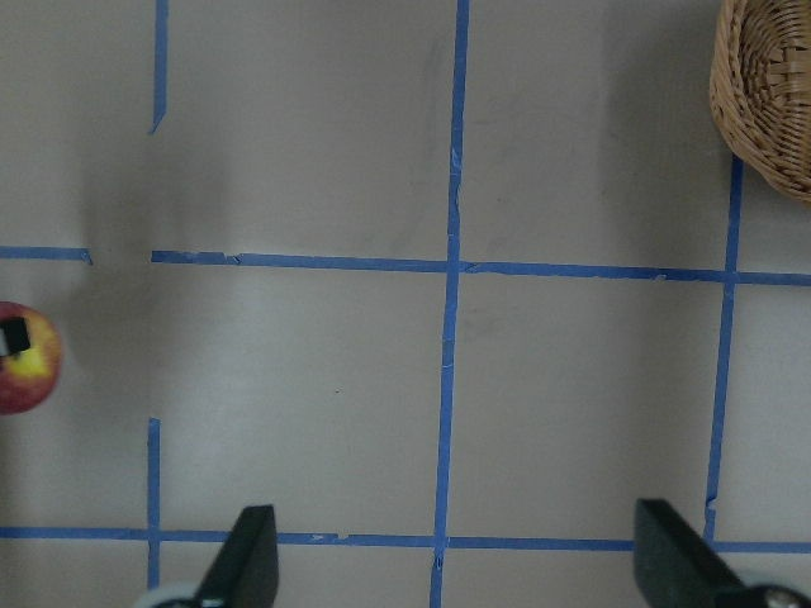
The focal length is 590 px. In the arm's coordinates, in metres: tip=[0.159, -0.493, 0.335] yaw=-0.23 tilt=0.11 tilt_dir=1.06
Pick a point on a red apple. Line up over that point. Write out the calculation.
Red apple: at (29, 373)
Where the gripper would land: (412, 369)
Offset right in the image ≈ -0.270 m
Offset up in the image ≈ 0.013 m
Image right, in the arm's axes = (cos(yaw), sin(yaw)) = (cos(-0.23), sin(-0.23)) = (0.974, -0.228)
Image up, in the arm's axes = (-sin(yaw), cos(yaw)) = (0.228, 0.974)
Move = offset right × image right + offset up × image up = -0.270 × (0.974, -0.228) + 0.013 × (0.228, 0.974) = (-0.260, 0.074) m
Target = tip + move = (0.159, -0.493) + (-0.260, 0.074) = (-0.101, -0.419) m
Length of the move = √((-0.260)² + 0.074²) = 0.270 m
Lined up to begin with (within 0.02 m)? 0.270 ≥ 0.02, so no
